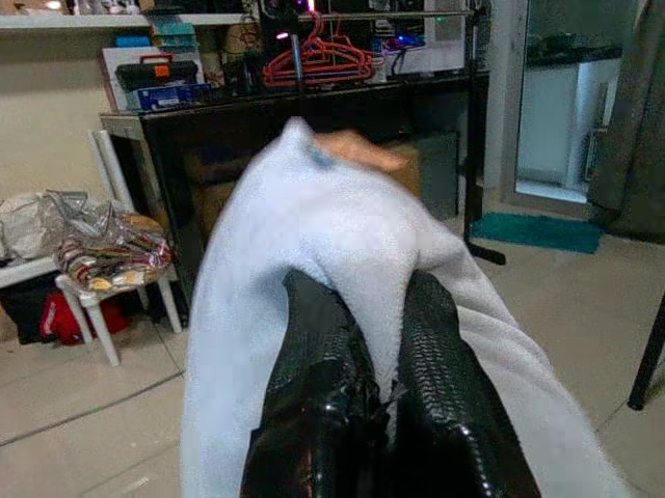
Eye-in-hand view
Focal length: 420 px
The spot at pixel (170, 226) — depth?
116.9cm.
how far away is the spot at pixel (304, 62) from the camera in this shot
118.8cm.
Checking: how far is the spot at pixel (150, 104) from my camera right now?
136.0cm.
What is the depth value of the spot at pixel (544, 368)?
11.6cm.
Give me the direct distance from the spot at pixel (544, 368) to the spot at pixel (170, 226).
117.2cm.
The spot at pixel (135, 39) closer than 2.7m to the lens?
Yes.
